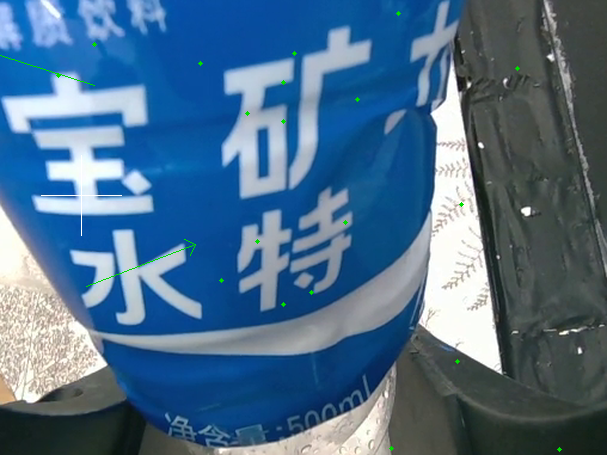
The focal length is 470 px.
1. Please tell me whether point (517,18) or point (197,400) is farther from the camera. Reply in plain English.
Point (517,18) lies farther out.
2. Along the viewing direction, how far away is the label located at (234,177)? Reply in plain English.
50 mm or so.
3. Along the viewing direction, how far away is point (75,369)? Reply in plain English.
296 mm or so.
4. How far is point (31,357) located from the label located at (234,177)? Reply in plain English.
Somewhere around 317 mm.
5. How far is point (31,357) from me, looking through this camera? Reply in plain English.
Looks like 302 mm.
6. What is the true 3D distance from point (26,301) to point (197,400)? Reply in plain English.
Roughly 299 mm.
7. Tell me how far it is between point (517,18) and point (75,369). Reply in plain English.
Somewhere around 383 mm.
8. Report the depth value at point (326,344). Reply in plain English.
Depth: 65 mm.
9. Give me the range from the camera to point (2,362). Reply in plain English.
Approximately 303 mm.
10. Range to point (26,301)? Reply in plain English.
Looks like 313 mm.
